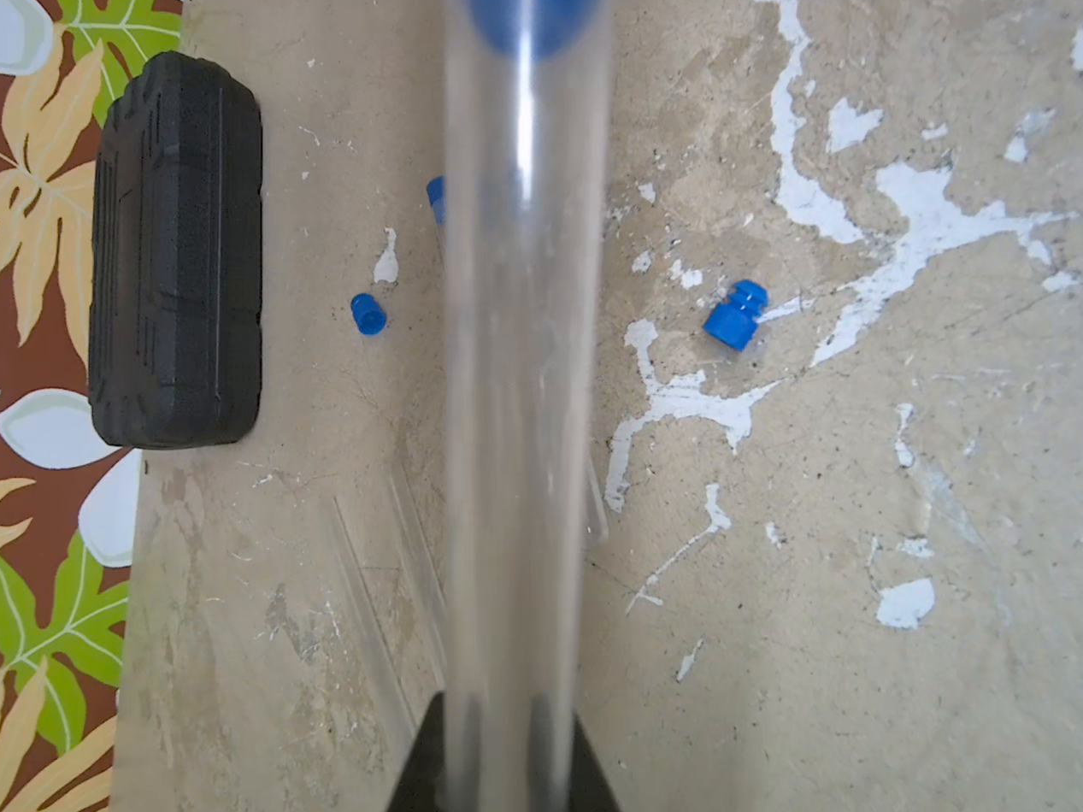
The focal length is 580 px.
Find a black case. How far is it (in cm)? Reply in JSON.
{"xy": [173, 382], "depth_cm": 35.4}
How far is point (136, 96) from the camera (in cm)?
40.6
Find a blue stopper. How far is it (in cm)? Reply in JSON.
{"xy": [732, 326], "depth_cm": 19.4}
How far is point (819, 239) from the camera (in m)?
0.19
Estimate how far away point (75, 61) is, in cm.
48.8
